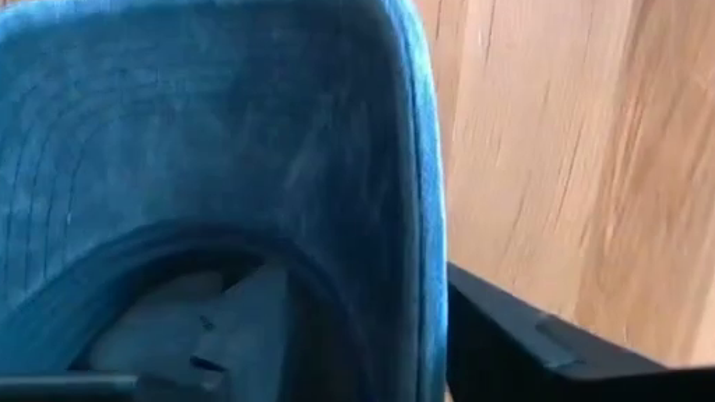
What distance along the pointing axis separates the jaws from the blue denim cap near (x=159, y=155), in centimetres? 3.8 centimetres.
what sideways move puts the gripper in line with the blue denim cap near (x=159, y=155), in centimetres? 5.9 centimetres to the left.
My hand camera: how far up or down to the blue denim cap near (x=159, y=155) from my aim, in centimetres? 1.9 centimetres up.
